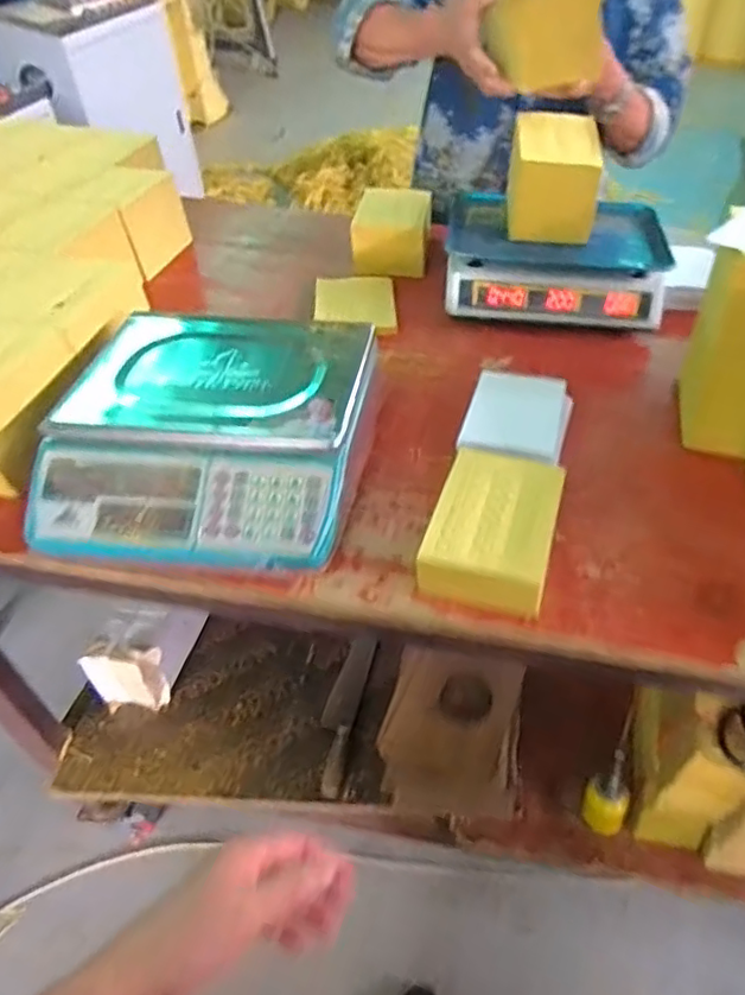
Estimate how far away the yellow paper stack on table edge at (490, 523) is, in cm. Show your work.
Edges: (507, 454), (472, 607)
Actual span ≈ 15.5 cm
Span in pixels = sqrt((507 - 472)^2 + (607 - 454)^2) = 157 px
Focal length ≈ 660 px
Distance = focal length * actual span / span in pixels = 660 * 15.5 / 157 = 65.2 cm
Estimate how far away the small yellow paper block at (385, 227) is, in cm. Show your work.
Edges: (390, 188), (390, 277)
Actual span ≈ 15.2 cm
Span in pixels = 277 - 188 = 89 px
Distance = focal length * actual span / span in pixels = 660 * 15.2 / 89 = 112.7 cm
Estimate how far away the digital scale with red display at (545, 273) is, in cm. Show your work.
Edges: (445, 249), (675, 262)
Actual span ≈ 36.3 cm
Span in pixels = sqrt((675 - 445)^2 + (262 - 249)^2) = 230 px
Distance = focal length * actual span / span in pixels = 660 * 36.3 / 230 = 104.2 cm
